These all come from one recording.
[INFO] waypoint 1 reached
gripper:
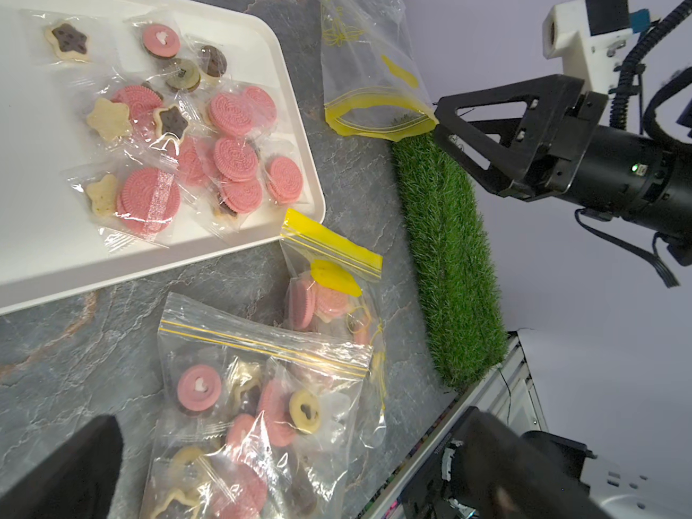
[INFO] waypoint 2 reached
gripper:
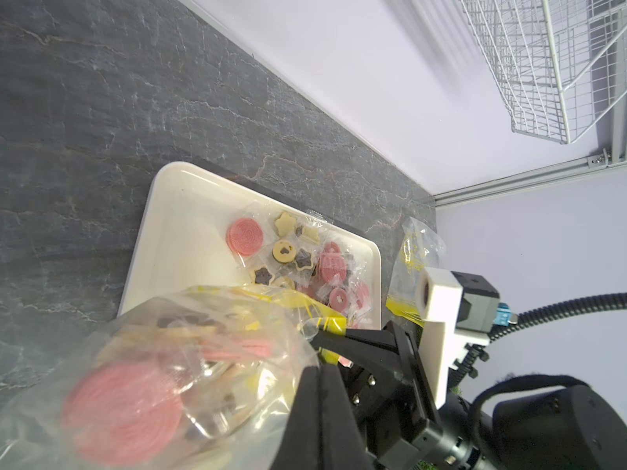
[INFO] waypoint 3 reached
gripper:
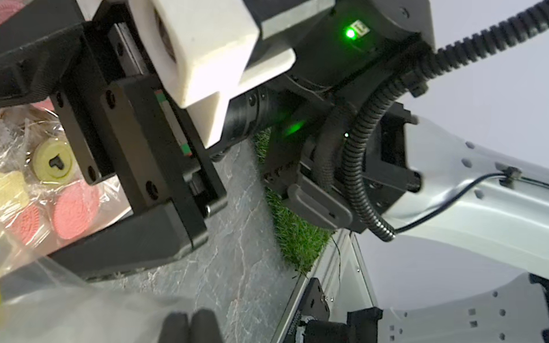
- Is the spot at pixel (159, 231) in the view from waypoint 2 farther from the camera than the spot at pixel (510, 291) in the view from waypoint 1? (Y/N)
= N
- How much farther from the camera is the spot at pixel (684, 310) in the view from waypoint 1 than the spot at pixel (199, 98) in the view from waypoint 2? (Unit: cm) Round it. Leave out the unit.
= 28
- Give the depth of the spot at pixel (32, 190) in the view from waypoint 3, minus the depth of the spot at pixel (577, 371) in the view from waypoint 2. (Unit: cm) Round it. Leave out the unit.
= -35
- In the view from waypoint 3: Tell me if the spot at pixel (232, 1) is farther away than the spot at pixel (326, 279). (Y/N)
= N
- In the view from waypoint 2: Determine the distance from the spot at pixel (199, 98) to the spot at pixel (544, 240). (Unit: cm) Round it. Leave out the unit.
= 81
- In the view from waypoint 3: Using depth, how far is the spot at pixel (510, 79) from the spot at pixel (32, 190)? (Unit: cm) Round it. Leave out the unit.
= 69
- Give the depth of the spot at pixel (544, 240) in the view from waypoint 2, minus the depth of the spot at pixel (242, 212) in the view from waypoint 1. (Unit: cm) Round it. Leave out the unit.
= 35
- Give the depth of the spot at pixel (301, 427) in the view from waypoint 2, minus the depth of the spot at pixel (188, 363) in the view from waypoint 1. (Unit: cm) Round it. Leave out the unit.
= -19
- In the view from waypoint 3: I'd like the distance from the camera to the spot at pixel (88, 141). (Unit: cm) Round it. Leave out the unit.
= 15
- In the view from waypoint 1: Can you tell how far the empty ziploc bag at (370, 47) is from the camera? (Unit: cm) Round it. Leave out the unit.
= 45
